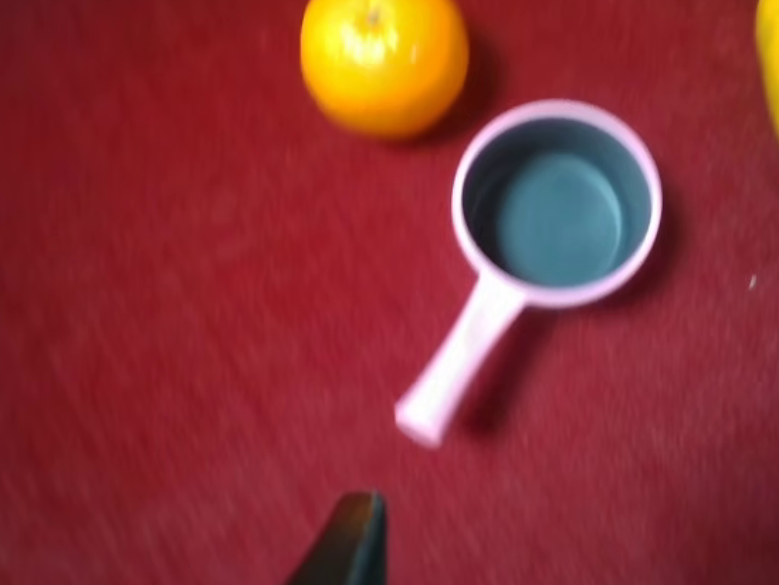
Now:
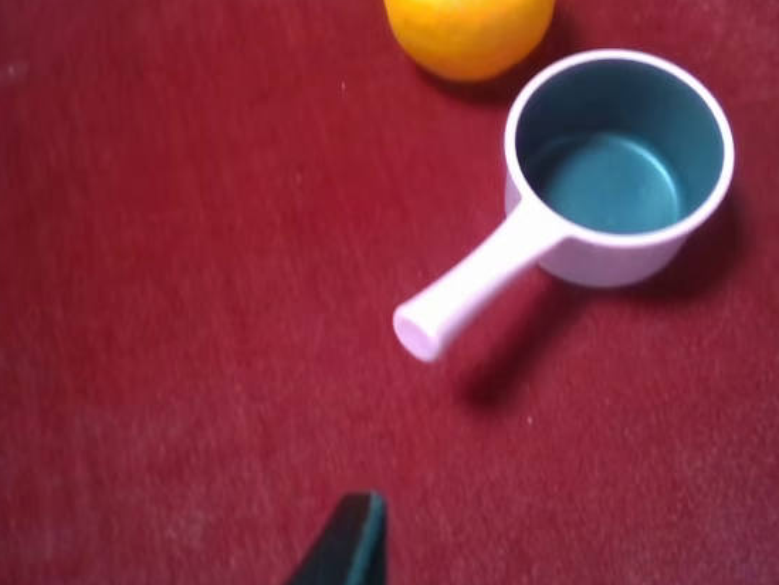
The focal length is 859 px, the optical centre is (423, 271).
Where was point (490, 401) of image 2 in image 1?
[488, 428]
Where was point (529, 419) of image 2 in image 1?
[525, 436]
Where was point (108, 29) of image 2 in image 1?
[54, 142]
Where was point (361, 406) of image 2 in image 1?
[379, 458]
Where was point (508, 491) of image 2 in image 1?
[519, 504]
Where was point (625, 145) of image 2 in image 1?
[562, 162]
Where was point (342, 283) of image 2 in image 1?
[337, 349]
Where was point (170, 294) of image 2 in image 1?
[188, 393]
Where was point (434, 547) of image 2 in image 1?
[468, 564]
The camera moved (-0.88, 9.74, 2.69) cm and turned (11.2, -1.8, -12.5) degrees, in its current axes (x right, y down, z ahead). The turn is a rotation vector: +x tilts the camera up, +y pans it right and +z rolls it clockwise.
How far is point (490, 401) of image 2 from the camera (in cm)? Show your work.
Same point in image 1: (488, 428)
Lens distortion: small
Corrected for the turn = (488, 428) rotated by (-11.2, 1.8, 12.5) degrees = (463, 624)
Disparity in y = 624 - 401 = 223 px
Pixels from centre = 624 - 271 = 353 px
Depth = (focal length · move down - pixels from centre · move ahead) / disparity = (859 · 9.74 - 353 · 2.69) / 223 = (8366.66 - 949.57) / 223 = 7417.09 / 223 = 33.3 cm
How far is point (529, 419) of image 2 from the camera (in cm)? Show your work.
Same point in image 1: (525, 436)
Lens distortion: small
Corrected for the turn = (525, 436) rotated by (-11.2, 1.8, 12.5) degrees = (500, 642)
Disparity in y = 642 - 419 = 223 px
Pixels from centre = 642 - 271 = 371 px
Depth = (focal length · move down - pixels from centre · move ahead) / disparity = (859 · 9.74 - 371 · 2.69) / 223 = (8366.66 - 997.99) / 223 = 7368.67 / 223 = 33.0 cm
